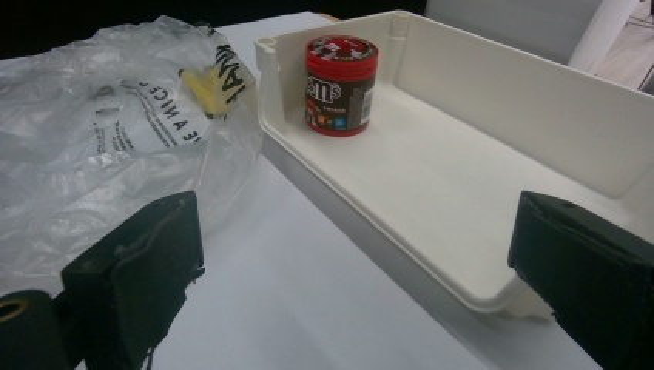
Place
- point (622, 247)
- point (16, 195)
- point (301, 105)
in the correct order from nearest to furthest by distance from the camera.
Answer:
1. point (622, 247)
2. point (16, 195)
3. point (301, 105)

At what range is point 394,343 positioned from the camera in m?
0.18

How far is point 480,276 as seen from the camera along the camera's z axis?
8.24 inches

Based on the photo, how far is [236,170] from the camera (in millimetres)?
223

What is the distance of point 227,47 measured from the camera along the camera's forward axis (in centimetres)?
34.9

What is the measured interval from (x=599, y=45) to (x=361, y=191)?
1812mm

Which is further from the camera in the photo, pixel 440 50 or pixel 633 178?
pixel 440 50

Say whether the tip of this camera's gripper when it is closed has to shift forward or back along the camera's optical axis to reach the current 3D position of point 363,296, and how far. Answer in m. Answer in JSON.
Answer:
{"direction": "forward", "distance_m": 0.090}

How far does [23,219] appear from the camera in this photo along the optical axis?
192 millimetres

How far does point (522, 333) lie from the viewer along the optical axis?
189mm

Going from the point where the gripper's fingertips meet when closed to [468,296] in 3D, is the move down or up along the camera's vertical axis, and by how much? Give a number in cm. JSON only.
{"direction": "down", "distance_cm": 5.0}

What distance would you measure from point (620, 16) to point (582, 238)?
1.97 metres

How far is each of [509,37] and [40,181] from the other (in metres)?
1.57

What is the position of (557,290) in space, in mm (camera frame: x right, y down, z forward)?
(54, 24, 77)

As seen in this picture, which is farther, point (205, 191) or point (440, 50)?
point (440, 50)

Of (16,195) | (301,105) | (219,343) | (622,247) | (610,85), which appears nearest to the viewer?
(622,247)

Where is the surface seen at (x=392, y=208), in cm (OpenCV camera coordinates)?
(5.1, 1.8, 25.3)

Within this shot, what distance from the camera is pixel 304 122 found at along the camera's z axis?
1.090 feet

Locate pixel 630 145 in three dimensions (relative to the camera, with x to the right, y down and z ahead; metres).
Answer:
(0.234, -0.031, 0.255)

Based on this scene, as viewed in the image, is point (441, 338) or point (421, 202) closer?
point (441, 338)

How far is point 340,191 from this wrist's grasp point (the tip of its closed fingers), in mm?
118

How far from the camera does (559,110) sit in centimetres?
28.2

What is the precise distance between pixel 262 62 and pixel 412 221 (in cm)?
17.1

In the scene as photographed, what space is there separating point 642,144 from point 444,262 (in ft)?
0.60

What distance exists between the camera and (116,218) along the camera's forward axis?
0.20 meters

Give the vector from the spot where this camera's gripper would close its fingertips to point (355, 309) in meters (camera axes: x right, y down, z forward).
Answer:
(0.009, 0.064, 0.084)

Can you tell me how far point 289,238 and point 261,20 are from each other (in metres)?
0.46
